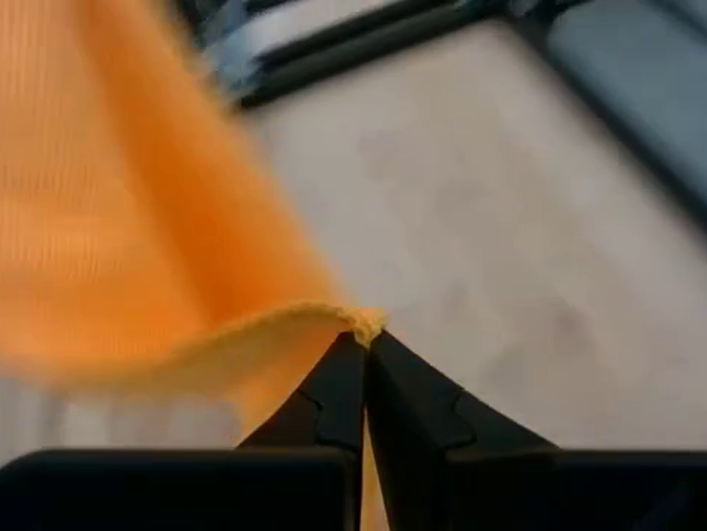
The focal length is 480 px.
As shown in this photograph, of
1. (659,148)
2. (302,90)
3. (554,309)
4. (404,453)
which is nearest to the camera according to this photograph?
(404,453)

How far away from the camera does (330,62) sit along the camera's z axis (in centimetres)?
57.1

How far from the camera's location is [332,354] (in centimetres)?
9.0

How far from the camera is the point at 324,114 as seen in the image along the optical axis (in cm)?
54.4

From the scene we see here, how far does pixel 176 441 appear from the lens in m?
0.367

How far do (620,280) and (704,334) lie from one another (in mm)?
63

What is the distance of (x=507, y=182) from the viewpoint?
45.3 centimetres

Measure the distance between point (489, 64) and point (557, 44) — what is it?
0.069m

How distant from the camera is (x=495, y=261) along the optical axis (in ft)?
1.349

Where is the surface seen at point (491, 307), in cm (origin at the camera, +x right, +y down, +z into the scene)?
(10.9, 3.4, 39.0)

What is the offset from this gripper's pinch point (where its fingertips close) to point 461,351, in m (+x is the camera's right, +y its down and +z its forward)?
(0.081, 0.047, 0.265)

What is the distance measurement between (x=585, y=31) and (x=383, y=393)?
23.46 inches

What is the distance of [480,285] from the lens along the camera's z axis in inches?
15.81

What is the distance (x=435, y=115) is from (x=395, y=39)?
0.131 meters

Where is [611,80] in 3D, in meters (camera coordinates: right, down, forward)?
(0.255, -0.183, 0.492)

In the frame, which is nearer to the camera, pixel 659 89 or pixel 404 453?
pixel 404 453

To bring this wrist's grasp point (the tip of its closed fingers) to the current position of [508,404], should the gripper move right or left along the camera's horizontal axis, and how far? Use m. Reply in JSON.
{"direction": "right", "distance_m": 0.108}

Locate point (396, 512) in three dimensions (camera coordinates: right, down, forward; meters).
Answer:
(0.007, 0.041, 0.079)

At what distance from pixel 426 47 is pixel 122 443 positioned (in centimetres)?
52.9

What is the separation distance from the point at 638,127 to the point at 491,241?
0.172 metres

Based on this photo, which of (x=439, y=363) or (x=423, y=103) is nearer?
(x=439, y=363)

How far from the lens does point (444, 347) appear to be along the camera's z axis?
0.378 m

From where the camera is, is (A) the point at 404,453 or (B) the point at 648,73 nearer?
(A) the point at 404,453

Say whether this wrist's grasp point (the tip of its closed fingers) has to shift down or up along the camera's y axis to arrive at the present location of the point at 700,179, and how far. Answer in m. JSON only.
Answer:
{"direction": "up", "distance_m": 0.089}

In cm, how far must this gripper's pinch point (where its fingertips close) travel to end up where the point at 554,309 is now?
31.2

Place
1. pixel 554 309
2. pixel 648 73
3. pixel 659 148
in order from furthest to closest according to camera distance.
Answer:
pixel 648 73 → pixel 659 148 → pixel 554 309

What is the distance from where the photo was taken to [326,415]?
2.61 inches
